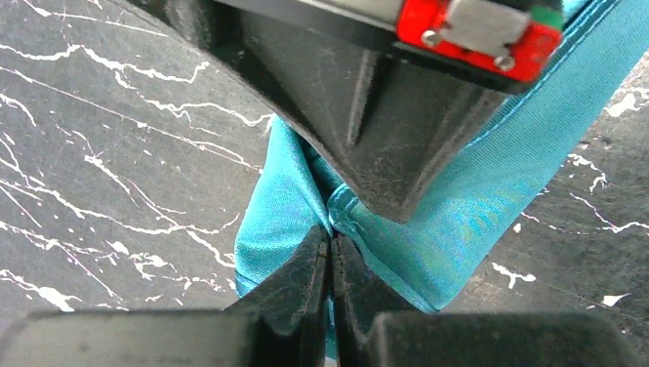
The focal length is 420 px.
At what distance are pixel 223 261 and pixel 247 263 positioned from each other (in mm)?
45

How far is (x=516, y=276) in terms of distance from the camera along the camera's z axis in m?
0.157

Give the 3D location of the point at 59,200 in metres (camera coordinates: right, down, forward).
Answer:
(-0.136, 0.009, 0.218)

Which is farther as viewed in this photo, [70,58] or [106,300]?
[106,300]

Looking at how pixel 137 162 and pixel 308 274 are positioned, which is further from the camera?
pixel 137 162

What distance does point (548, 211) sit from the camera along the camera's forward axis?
0.146 metres

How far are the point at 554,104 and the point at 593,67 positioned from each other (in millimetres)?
14

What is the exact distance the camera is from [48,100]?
0.198 m

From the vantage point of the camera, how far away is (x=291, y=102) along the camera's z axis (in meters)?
0.107

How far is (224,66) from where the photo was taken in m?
0.094

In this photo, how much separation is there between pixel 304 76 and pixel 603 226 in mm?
116

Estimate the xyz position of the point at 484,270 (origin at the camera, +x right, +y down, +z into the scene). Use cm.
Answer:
(6.2, 3.4, 16.0)

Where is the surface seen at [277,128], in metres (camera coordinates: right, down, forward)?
(-0.016, -0.019, 0.145)

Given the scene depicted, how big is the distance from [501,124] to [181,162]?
0.131 metres

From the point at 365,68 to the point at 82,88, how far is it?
156mm

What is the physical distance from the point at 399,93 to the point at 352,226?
6.2 centimetres

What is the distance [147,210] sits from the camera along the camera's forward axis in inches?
7.95

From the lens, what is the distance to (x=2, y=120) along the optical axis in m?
0.212

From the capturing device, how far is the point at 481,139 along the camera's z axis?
128mm

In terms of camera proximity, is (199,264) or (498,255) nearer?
(498,255)

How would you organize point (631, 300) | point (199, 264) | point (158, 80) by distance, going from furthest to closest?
1. point (199, 264)
2. point (158, 80)
3. point (631, 300)

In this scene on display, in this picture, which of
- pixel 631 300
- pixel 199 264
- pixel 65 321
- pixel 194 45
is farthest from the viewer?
pixel 199 264

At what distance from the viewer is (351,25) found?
0.058 metres
